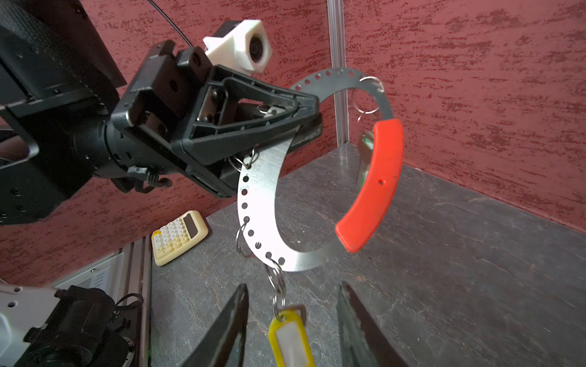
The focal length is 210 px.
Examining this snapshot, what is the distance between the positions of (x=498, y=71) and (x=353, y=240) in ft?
1.627

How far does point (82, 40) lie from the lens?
14.0cm

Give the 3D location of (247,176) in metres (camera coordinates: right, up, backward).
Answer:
(-0.027, 0.001, -0.133)

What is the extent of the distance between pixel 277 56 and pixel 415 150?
1.549ft

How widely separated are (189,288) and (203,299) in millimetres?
49

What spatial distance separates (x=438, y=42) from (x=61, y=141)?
2.047 ft

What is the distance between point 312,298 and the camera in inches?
14.32

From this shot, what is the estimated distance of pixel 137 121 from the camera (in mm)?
110

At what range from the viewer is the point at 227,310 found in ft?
0.247

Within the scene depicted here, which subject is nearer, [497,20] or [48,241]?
[497,20]

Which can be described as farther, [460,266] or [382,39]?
[382,39]

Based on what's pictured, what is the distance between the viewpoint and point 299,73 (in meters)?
0.650

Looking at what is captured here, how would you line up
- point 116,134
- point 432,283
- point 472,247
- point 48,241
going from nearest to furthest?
1. point 116,134
2. point 432,283
3. point 472,247
4. point 48,241

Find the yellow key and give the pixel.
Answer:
(290, 340)

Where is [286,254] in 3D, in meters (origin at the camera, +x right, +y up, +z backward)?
(-0.002, -0.039, -0.114)

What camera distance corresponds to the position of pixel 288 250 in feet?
0.378

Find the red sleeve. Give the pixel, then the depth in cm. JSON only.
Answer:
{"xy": [374, 184], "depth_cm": 11.0}

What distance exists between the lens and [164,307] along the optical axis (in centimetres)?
40.4

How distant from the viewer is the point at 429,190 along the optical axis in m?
0.510
